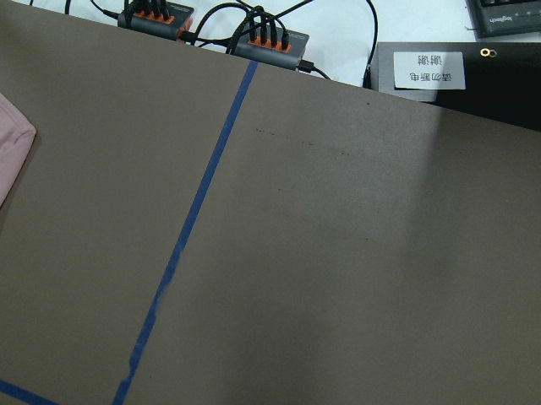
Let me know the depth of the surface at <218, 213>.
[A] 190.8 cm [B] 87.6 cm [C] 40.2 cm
C
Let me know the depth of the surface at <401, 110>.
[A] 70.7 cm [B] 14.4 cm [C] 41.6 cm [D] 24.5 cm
C
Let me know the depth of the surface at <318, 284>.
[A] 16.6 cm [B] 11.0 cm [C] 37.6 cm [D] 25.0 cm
C
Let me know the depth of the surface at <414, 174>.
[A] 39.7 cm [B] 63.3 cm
A
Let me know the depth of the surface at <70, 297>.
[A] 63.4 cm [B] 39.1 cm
B
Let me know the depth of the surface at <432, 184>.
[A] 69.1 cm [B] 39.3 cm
B
